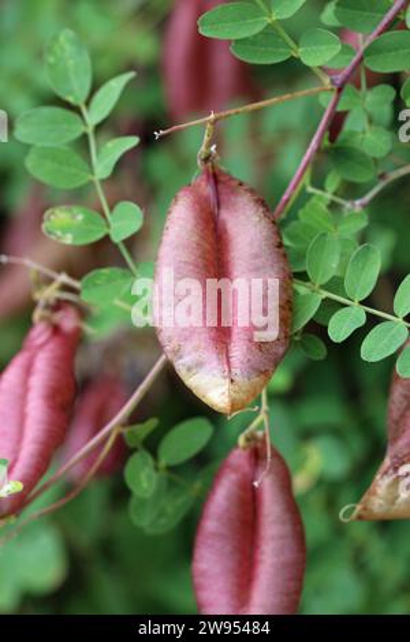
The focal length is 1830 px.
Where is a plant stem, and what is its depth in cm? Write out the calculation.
Location: (242, 109)
Opposite edges: (155, 134), (331, 88)
Span in the image = √((331 − 155)² + (134 − 88)²) = 182 px
Actual span ≈ 4.0 cm
Depth = focal length × actual span ÷ span in the image = 1830 × 4.0 ÷ 182 = 40.2 cm
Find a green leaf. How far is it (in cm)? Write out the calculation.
Location: (69, 67)
Opposite edges: (60, 32), (77, 104)
Span in the image = √((77 − 60)² + (104 − 32)²) = 74 px
Actual span ≈ 2.0 cm
Depth = focal length × actual span ÷ span in the image = 1830 × 2.0 ÷ 74 = 49.5 cm
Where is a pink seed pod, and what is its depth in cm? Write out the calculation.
Location: (209, 257)
Opposite edges: (217, 170), (228, 413)
Span in the image = √((228 − 217)² + (413 − 170)²) = 243 px
Actual span ≈ 5.3 cm
Depth = focal length × actual span ÷ span in the image = 1830 × 5.3 ÷ 243 = 39.9 cm
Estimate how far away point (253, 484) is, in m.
0.445
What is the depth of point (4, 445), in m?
0.435
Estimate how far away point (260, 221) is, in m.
0.406
